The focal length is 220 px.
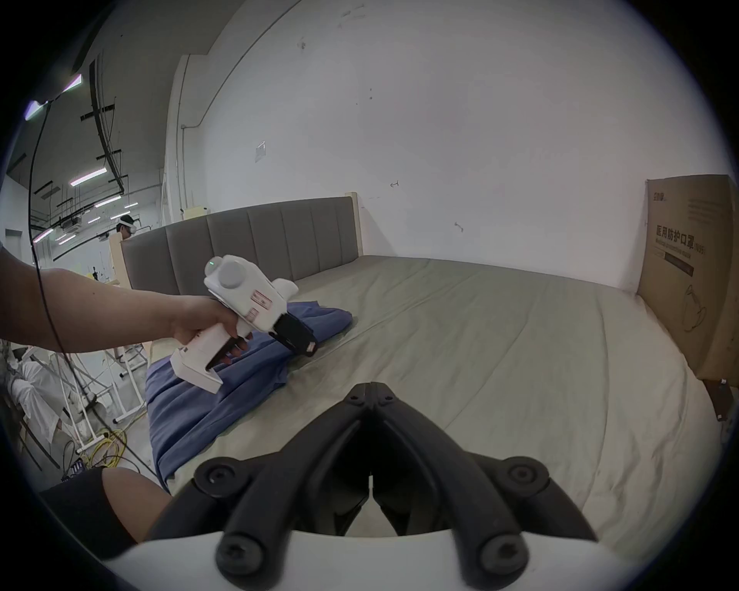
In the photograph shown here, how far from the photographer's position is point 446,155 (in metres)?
0.832

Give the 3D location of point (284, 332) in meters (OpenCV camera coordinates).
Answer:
(-0.130, 0.056, 0.317)

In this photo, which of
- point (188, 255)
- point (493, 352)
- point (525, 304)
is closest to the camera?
point (493, 352)

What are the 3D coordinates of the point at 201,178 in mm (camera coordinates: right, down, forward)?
(-3054, -2134, 2824)

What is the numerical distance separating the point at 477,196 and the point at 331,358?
2.932 ft

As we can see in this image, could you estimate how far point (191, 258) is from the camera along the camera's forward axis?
1.901 ft

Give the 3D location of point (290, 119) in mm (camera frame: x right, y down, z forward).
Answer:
(-616, -1368, 1264)

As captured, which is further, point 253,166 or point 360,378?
point 253,166

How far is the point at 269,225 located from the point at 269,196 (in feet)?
3.994

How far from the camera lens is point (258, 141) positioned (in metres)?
1.565

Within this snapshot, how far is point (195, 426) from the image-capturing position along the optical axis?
0.228 meters

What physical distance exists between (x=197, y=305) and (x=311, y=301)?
0.456 meters

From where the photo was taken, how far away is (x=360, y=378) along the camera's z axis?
0.345 meters

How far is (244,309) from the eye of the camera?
0.819ft

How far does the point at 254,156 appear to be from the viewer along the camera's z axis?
1.679 meters

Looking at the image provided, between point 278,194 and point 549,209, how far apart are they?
1877mm

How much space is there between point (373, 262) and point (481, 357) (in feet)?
2.608

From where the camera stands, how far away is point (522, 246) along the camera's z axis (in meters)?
0.782

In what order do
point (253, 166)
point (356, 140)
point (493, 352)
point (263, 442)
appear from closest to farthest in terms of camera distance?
1. point (263, 442)
2. point (493, 352)
3. point (356, 140)
4. point (253, 166)

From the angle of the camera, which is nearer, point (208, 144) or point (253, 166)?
point (253, 166)

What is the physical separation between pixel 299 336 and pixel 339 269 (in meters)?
0.716

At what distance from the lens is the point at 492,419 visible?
234mm

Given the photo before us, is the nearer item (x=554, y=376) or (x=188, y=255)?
(x=554, y=376)
